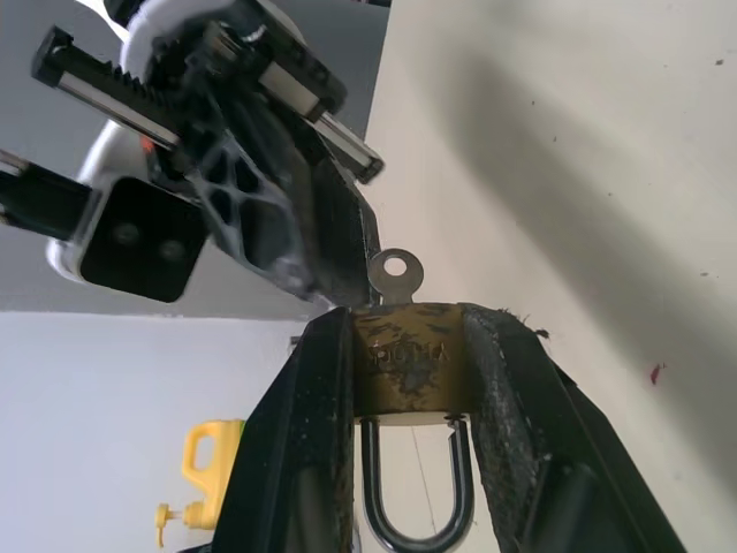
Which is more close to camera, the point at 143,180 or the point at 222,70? the point at 222,70
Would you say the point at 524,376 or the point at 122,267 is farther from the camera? the point at 122,267
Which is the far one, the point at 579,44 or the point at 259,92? the point at 579,44
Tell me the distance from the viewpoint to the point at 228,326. 80.8 cm
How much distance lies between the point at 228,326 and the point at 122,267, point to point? 67.1 cm
